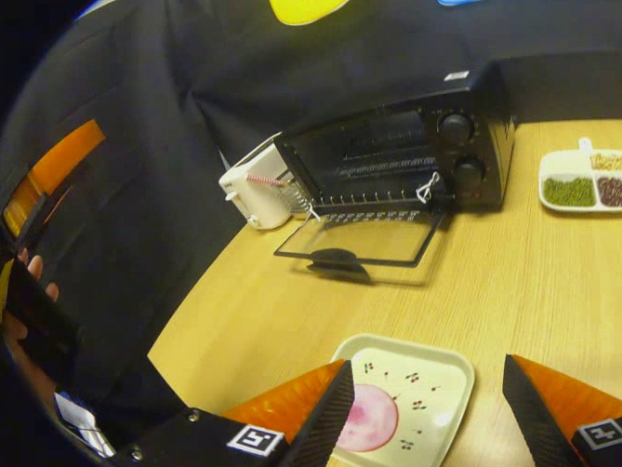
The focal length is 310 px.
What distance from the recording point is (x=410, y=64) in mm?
533

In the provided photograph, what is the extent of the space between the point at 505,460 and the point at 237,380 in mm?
325

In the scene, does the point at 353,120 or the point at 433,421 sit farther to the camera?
the point at 353,120

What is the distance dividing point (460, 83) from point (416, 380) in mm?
347

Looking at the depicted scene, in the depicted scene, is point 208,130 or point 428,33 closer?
point 428,33

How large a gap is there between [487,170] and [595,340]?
0.797 feet

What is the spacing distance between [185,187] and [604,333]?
3.984 ft

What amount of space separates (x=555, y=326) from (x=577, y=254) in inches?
3.94

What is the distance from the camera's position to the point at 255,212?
2.044 ft

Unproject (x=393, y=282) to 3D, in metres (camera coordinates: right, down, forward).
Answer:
(0.096, 0.066, 0.336)

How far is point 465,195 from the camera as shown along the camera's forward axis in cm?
33.7

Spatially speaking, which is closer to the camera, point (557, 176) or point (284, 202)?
point (557, 176)

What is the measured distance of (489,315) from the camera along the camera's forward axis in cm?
22.7

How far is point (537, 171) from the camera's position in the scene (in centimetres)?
34.4

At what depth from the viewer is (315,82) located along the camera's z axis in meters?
0.699

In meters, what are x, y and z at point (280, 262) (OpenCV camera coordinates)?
(-0.056, 0.057, 0.525)

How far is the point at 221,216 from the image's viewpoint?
3.865ft

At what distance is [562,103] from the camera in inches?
15.17

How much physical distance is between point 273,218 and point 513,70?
604mm

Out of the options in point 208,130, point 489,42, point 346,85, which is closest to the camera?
point 489,42

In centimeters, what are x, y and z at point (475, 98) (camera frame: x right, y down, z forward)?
(15.4, -16.3, 24.3)

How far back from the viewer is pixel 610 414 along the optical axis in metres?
0.042

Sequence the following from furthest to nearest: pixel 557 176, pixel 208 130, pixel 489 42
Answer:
pixel 208 130 → pixel 489 42 → pixel 557 176
